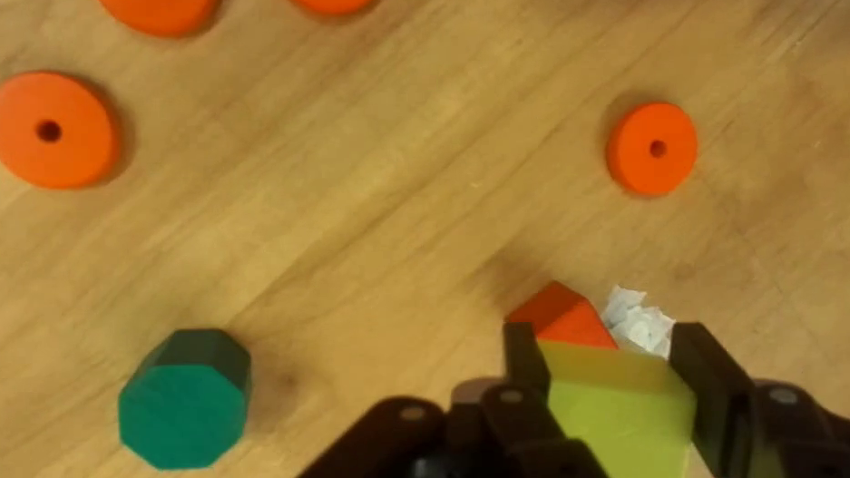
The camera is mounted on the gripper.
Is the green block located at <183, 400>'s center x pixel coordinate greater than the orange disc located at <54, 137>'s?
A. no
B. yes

B

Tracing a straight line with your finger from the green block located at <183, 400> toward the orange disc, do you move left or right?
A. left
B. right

A

